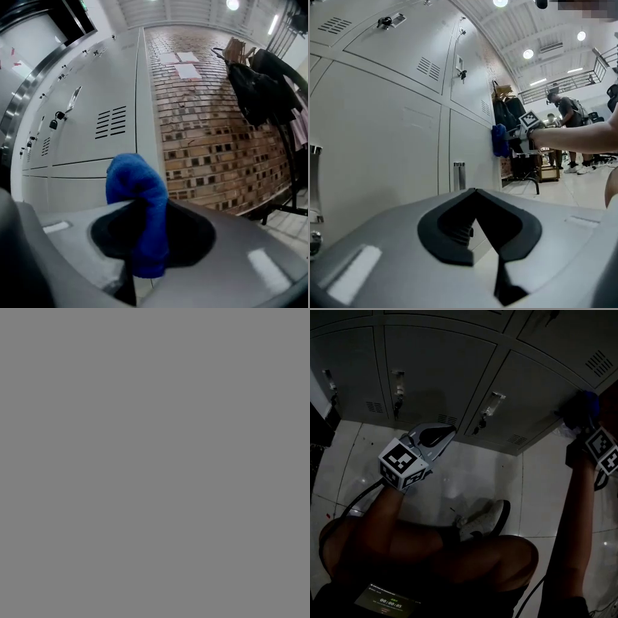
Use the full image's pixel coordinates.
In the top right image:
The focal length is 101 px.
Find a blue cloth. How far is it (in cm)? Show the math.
Position in the image: (500, 140)
Edge pixels: (498, 124), (502, 156)
Apparent span = √((502 - 498)² + (156 - 124)²) = 32 px
Real span ≈ 14.1 cm
Distance = focal length · real span / apparent span = 101 · 14.1 / 32 = 44.5 cm
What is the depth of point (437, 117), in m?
0.23
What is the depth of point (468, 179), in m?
0.27
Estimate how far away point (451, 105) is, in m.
0.28
